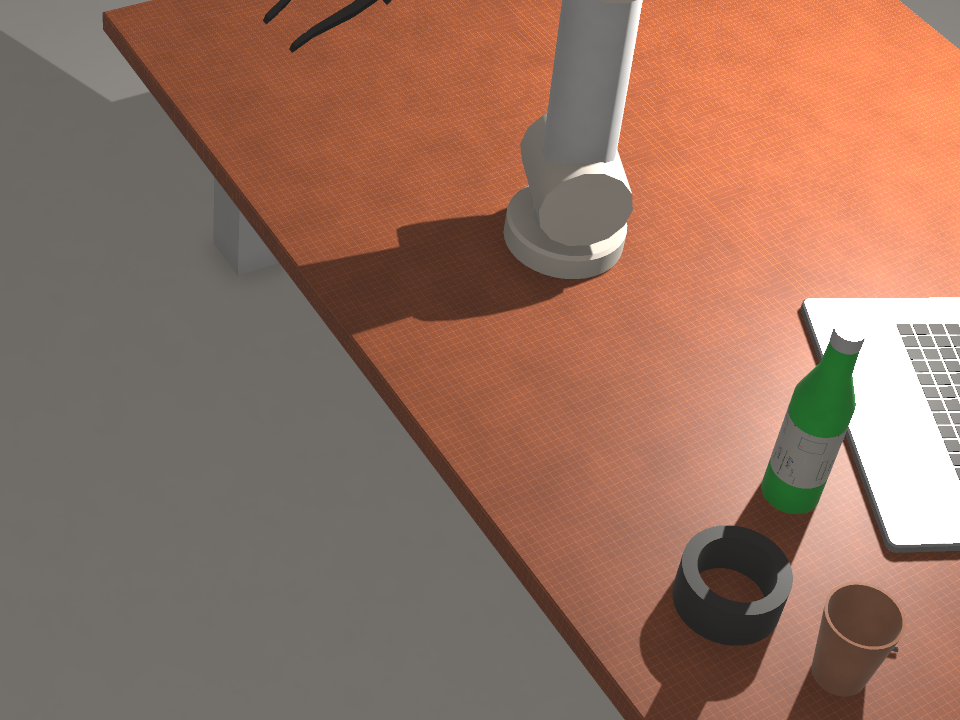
camera proximity pixel 614,680 vs pixel 83,255: pixel 614,680
camera proximity pixel 942,413 vs the cup at 861,625: cup at 861,625
camera proximity pixel 182,89 vs the bottle at 815,425: bottle at 815,425
camera proximity pixel 582,394 vs pixel 497,718: pixel 582,394
distance between the bottle at 815,425 and the cup at 861,625 (m): 0.19
